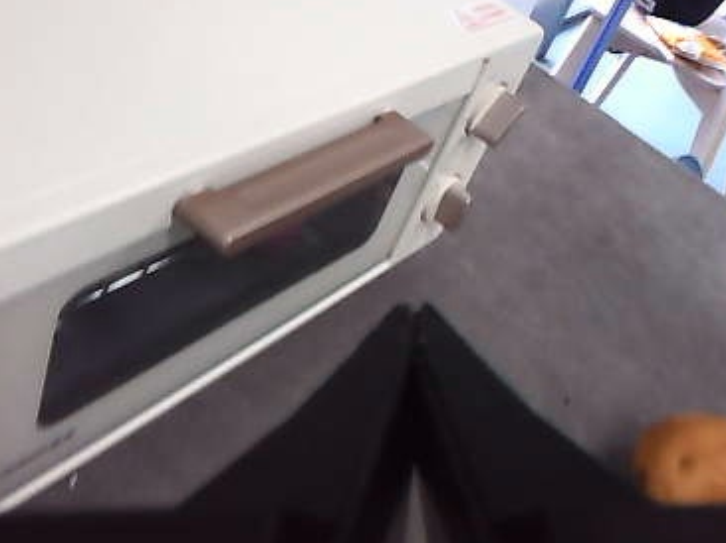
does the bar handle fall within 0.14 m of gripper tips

No.

